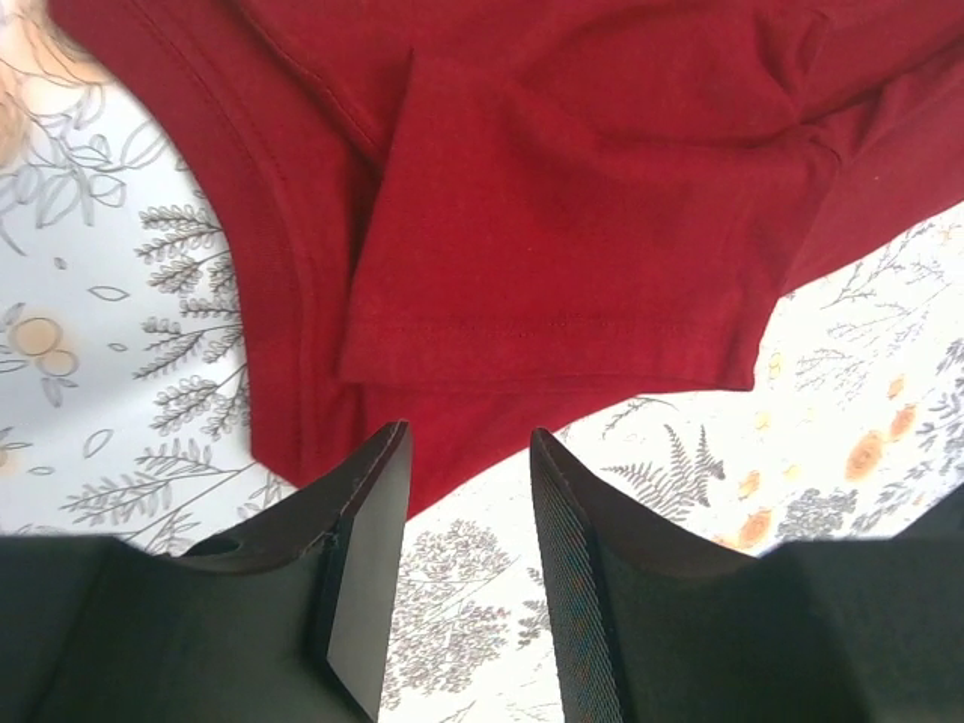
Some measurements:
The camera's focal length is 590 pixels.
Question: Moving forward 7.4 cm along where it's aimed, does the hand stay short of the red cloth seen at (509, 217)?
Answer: Yep

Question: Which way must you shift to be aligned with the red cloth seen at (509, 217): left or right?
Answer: Right

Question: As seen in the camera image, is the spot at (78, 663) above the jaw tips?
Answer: Nope

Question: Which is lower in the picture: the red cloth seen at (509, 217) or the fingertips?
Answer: The fingertips

